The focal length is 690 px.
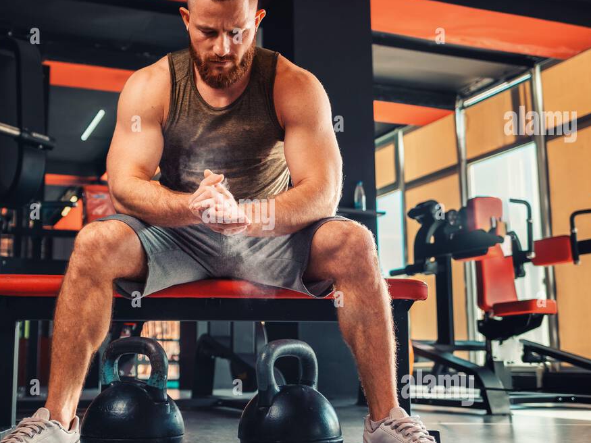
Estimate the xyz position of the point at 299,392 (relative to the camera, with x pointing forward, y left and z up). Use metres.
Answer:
(1.52, -0.01, -0.38)

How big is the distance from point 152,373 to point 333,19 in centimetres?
357

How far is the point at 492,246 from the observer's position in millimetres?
3921

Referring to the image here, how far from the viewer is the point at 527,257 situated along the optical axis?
13.6ft

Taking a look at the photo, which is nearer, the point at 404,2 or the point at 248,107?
the point at 248,107

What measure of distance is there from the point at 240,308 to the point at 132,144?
0.53 metres

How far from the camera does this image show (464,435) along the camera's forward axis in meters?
2.50

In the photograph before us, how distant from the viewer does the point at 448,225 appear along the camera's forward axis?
13.4 feet

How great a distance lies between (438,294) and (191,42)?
2574 millimetres

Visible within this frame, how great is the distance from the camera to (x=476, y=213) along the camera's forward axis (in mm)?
4031

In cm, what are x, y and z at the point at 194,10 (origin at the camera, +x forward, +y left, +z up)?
(175, 26, 53)

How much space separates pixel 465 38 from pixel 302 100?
4445 mm

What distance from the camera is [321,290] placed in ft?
5.88

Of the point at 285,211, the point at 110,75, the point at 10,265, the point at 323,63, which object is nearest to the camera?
the point at 285,211

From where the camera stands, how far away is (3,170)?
9.81ft

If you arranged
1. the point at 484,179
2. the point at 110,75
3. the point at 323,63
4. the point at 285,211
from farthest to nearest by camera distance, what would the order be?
1. the point at 484,179
2. the point at 110,75
3. the point at 323,63
4. the point at 285,211

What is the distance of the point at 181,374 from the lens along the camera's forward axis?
5.12 metres

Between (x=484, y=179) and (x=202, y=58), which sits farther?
(x=484, y=179)

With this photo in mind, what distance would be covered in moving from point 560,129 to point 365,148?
284 cm

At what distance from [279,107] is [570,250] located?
2478 mm

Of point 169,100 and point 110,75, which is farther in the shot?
point 110,75

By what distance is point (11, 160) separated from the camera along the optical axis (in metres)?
3.01

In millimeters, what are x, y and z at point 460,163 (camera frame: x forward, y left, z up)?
(7837, -1803, 640)
